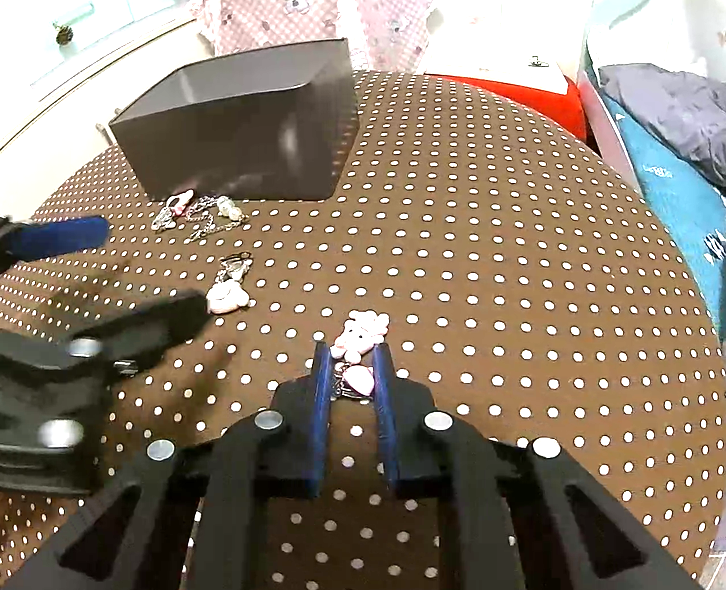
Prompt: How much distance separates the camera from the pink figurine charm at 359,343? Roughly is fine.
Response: Around 0.13 m.

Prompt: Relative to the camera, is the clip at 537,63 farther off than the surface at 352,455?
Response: Yes.

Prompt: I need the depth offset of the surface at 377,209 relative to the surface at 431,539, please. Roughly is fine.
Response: Around 0.09 m.

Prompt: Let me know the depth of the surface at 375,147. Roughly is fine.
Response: Around 0.21 m.

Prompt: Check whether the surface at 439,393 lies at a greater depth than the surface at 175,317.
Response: Yes.

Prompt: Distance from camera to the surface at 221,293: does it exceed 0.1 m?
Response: Yes.

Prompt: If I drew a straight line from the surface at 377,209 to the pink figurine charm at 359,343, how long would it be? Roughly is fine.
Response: Around 0.08 m.

